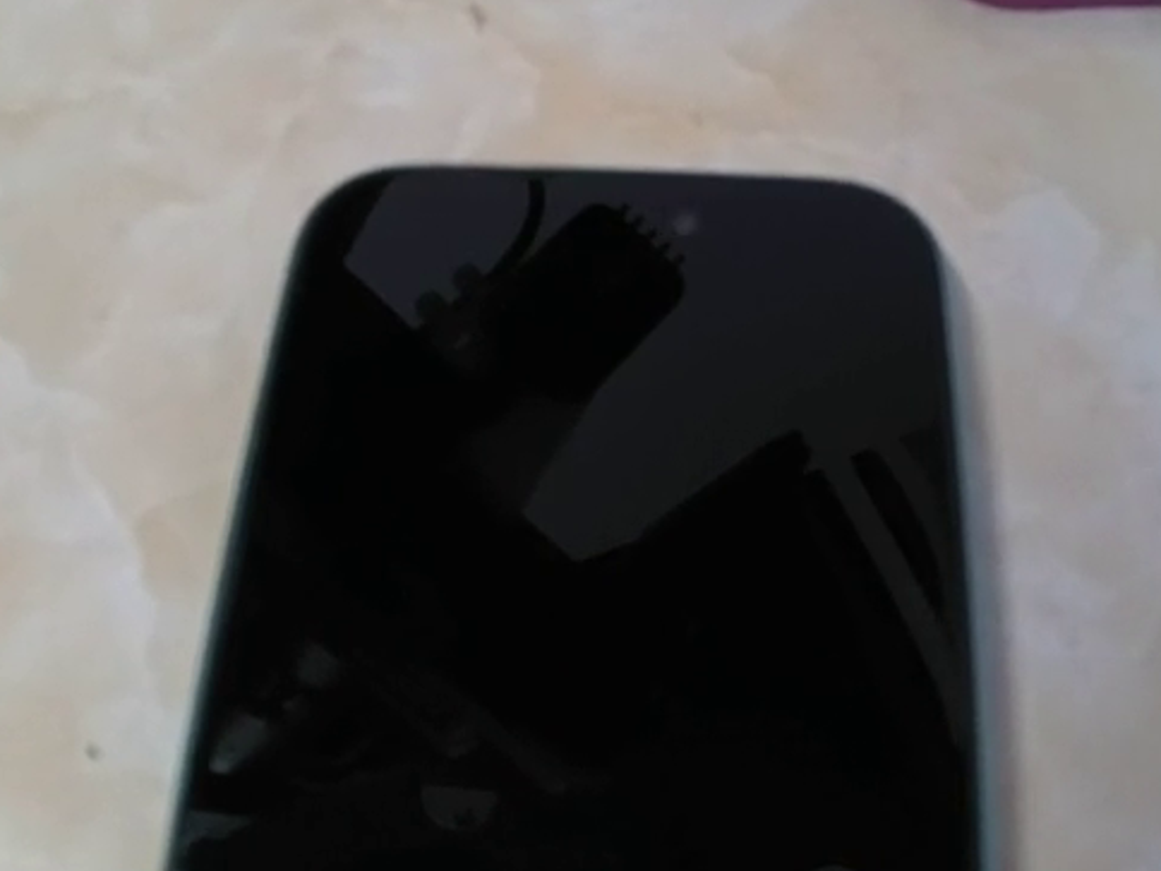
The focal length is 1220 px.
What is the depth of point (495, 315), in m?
0.127
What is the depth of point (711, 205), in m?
0.132
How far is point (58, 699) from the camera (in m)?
0.117
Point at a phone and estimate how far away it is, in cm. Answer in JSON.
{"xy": [586, 761], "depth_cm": 10.5}
